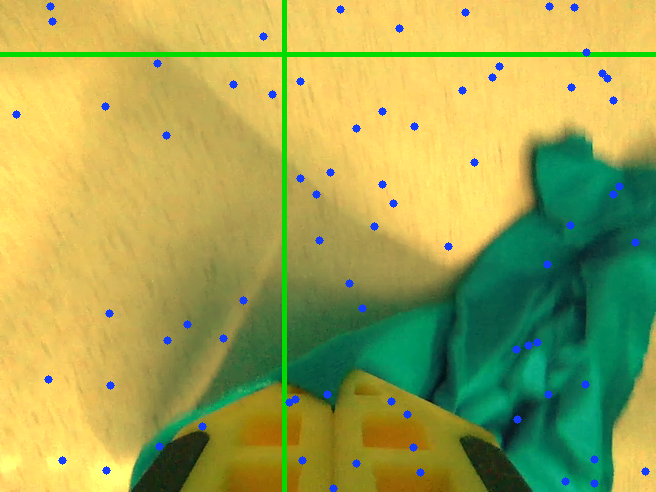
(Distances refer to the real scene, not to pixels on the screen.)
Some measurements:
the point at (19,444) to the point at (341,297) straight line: 215 mm.
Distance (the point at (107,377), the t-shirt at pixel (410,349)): 203 mm.
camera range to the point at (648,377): 398 mm.
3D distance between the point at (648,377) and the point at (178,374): 446 mm.
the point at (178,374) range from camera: 259 mm.
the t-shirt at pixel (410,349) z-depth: 292 mm.
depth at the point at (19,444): 231 mm.
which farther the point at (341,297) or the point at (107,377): The point at (341,297).
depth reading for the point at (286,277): 282 mm.
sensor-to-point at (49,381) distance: 236 mm.
